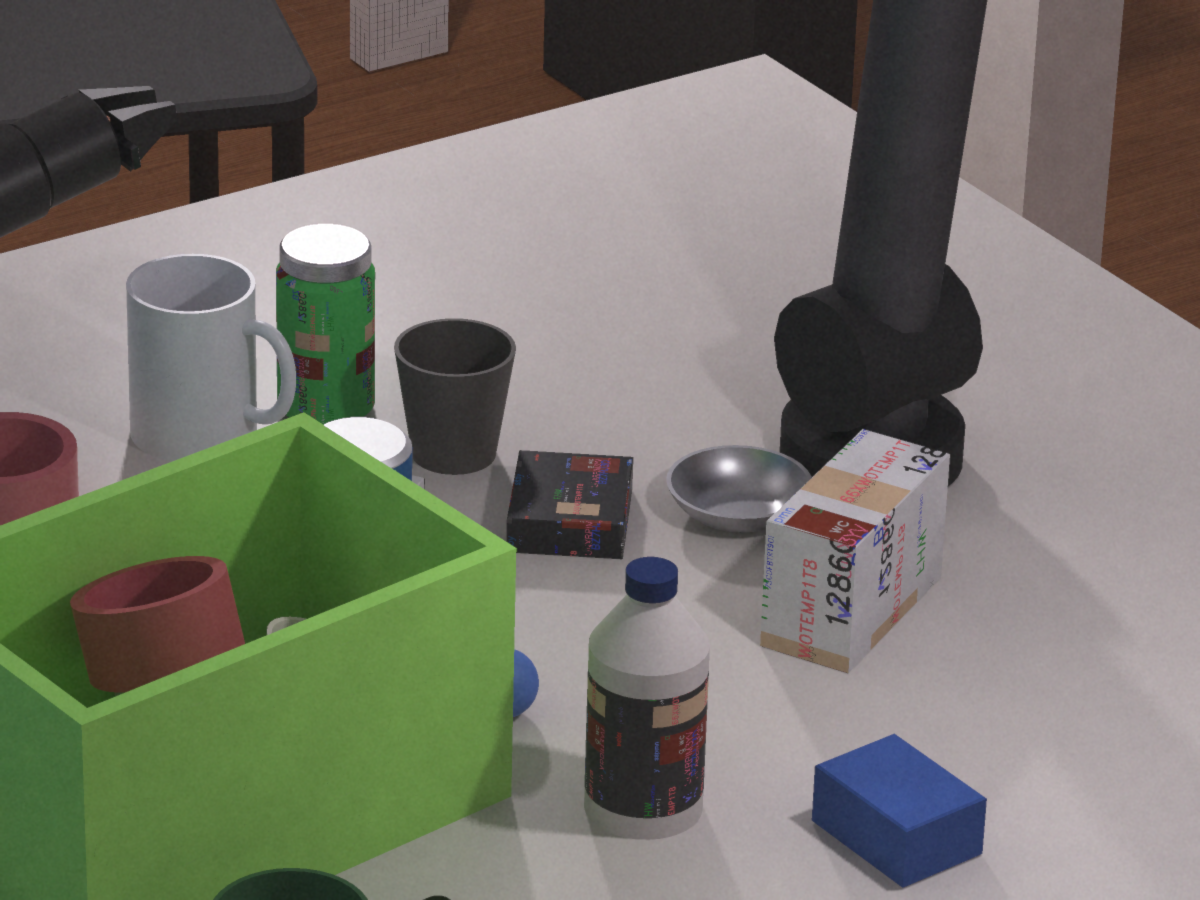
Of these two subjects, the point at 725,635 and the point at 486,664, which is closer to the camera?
the point at 486,664

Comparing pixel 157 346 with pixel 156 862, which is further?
pixel 157 346

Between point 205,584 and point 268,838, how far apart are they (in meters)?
0.15

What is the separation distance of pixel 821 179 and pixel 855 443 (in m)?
0.56

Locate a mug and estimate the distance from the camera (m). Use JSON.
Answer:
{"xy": [197, 355], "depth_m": 3.061}

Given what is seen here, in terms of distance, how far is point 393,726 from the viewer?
267.6 centimetres

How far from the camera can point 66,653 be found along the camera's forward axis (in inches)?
108.22

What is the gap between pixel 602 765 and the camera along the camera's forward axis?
272.0 centimetres

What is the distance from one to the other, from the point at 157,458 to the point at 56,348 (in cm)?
16.9

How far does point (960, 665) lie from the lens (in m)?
2.91

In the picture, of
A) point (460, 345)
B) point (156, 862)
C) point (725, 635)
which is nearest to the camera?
point (156, 862)

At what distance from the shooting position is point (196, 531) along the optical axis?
277.9 centimetres

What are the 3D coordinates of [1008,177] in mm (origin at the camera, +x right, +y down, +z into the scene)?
(366, -244, 4217)

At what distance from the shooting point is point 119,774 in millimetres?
2546

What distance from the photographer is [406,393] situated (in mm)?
3075

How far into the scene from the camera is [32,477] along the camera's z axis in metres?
2.98

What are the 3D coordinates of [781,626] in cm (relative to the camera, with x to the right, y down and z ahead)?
(11.2, 10.9, 290.4)

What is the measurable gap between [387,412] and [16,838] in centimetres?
63.0
